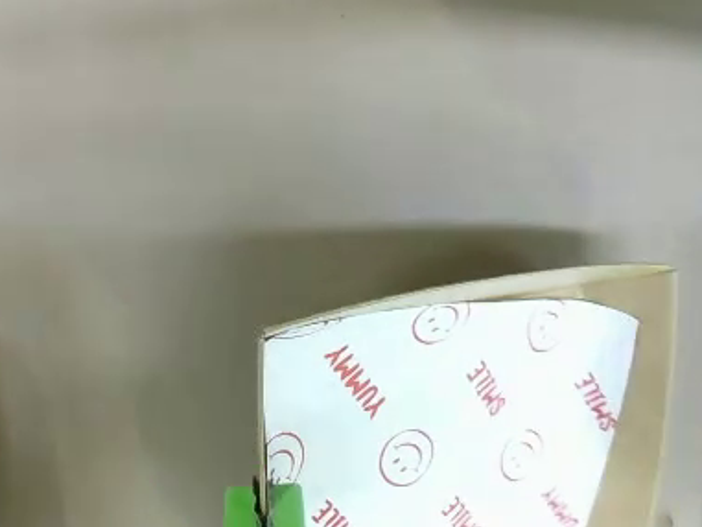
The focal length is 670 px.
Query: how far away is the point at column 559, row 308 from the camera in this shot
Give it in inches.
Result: Around 7.3 in.
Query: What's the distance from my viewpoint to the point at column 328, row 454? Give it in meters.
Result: Estimated at 0.161 m.
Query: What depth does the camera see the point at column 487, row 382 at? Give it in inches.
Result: It's 6.9 in away.
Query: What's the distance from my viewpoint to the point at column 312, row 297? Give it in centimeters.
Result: Roughly 20.5 cm from the viewpoint.
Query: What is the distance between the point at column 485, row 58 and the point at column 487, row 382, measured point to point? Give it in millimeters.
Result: About 100 mm, straight-line.
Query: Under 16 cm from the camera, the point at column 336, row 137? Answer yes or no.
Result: no
